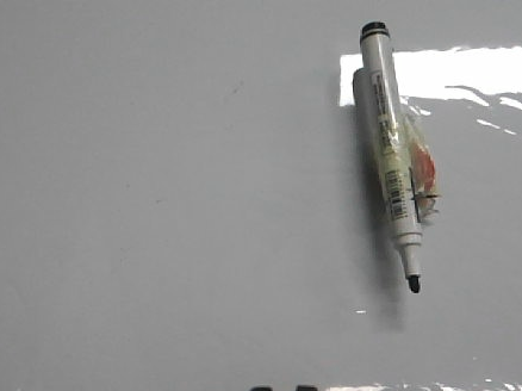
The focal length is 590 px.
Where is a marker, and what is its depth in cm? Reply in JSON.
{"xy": [376, 90], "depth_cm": 28.7}
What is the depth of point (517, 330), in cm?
27.4
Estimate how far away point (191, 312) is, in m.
0.278
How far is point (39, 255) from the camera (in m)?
0.286
